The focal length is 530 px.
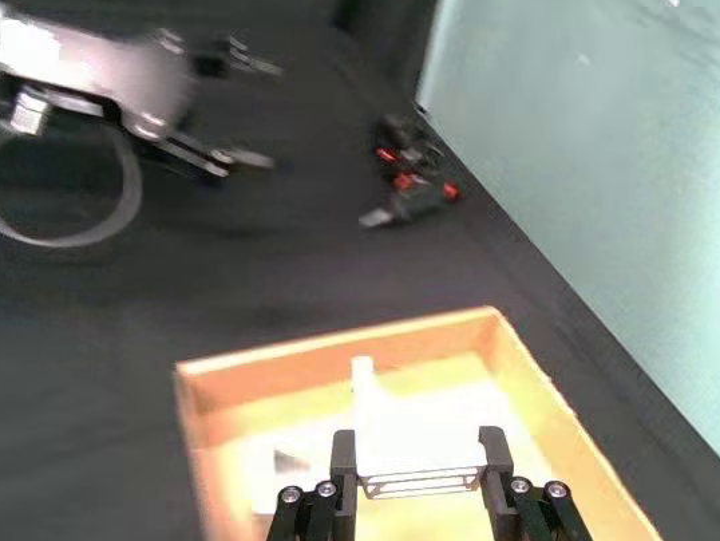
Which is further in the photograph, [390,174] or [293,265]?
[390,174]

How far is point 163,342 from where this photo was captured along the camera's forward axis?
0.320 meters

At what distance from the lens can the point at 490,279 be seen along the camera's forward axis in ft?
1.419

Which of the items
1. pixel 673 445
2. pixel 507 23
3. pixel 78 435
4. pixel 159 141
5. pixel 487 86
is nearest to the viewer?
pixel 78 435

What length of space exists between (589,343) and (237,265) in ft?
0.895

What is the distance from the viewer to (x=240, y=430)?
290 mm

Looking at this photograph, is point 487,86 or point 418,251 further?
point 487,86

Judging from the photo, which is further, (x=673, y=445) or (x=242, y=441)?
(x=673, y=445)

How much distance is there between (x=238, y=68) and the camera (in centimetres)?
34.8

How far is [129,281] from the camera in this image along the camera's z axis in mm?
346

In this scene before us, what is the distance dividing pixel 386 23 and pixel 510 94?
248 mm

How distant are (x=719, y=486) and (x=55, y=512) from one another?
384 mm

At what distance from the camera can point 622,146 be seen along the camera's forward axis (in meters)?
0.680

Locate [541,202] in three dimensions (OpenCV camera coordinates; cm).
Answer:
(28.8, -10.7, 82.6)

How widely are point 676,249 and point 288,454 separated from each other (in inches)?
22.21

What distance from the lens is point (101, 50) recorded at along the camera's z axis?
0.977ft

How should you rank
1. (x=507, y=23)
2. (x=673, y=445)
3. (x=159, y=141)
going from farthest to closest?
(x=507, y=23) > (x=673, y=445) > (x=159, y=141)

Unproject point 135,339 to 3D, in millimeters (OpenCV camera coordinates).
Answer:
(-133, 41, 317)

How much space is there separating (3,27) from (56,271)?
141mm

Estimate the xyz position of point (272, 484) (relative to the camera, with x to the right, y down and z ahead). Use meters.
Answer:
(-0.045, 0.110, 0.273)

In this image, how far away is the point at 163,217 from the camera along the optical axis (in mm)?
395

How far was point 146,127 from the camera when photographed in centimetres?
29.3

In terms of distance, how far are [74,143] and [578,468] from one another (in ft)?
1.429
